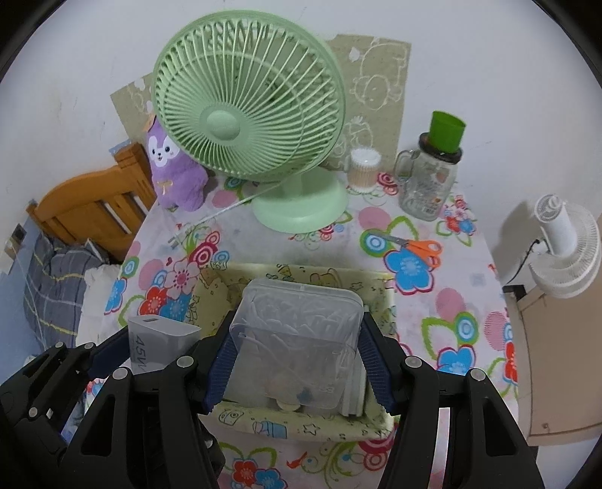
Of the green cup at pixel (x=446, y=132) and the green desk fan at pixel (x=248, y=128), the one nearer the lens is the green desk fan.
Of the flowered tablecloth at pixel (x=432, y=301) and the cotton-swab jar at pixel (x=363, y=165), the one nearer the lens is the flowered tablecloth.
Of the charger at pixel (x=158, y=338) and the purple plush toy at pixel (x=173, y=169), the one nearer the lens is the charger.
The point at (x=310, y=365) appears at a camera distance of 9.8cm.
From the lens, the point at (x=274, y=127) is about 18.1cm away.
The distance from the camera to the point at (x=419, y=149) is 28.7cm.
